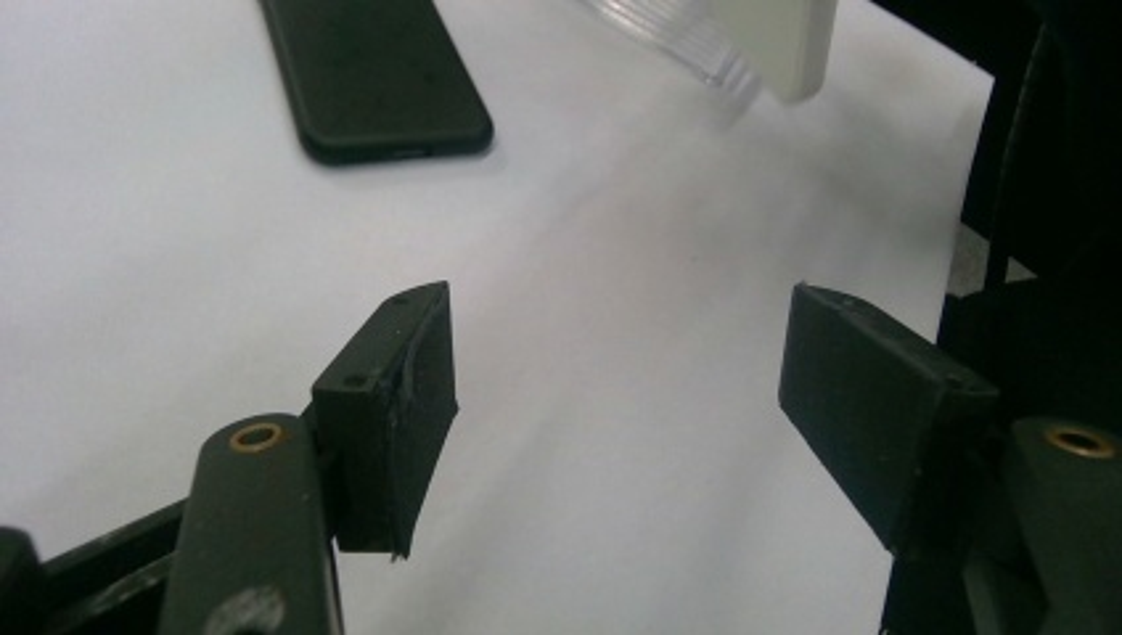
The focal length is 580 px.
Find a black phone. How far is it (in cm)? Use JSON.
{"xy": [385, 96], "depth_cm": 23.1}
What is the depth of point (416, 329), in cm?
8.6
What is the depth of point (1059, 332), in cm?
27.7
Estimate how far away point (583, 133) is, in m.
0.268
